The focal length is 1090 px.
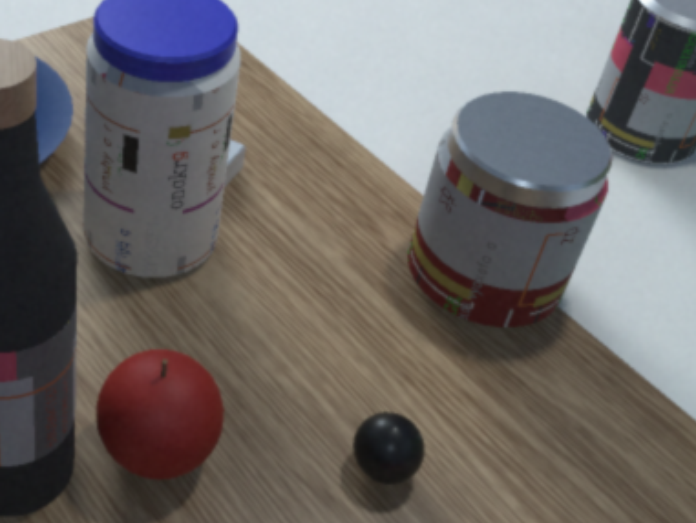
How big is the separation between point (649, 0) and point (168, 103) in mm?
338

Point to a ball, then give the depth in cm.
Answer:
(388, 448), 52.4 cm

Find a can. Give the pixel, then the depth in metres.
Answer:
[671,64], 0.713 metres

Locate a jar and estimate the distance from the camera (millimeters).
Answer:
(158,127), 532 millimeters

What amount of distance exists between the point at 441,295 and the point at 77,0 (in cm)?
37.8

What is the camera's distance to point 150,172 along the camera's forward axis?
0.552 meters

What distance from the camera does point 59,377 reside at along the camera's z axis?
0.445 metres

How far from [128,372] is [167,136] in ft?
0.394

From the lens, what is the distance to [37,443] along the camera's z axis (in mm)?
462

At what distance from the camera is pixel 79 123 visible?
699mm

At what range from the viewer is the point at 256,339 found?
59.6 centimetres

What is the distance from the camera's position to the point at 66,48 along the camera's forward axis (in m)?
0.757

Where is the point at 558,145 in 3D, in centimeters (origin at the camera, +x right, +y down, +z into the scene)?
(10.7, -6.1, 58.9)

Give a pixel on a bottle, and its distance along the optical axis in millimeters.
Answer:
[2, 293], 394 millimeters

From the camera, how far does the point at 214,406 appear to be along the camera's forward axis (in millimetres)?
504

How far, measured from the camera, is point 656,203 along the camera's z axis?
0.740 metres

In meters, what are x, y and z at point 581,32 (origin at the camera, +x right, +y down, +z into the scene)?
(0.179, -0.179, 0.881)

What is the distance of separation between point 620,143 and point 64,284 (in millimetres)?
460
